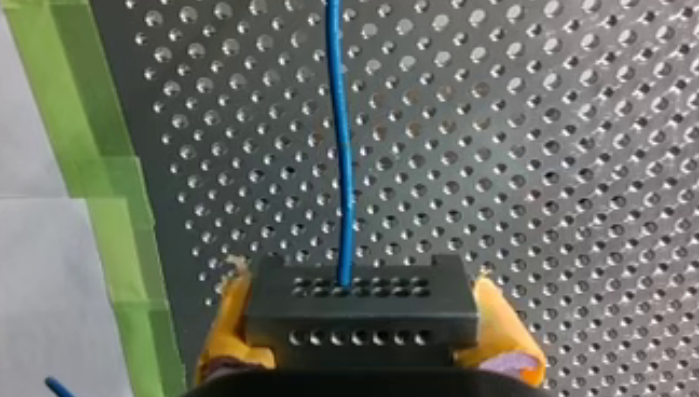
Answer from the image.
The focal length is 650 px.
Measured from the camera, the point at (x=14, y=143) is 407 mm away.
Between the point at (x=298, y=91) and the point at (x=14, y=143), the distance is 183 mm.
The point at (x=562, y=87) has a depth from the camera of 374 mm.
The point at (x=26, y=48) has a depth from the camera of 380 mm.
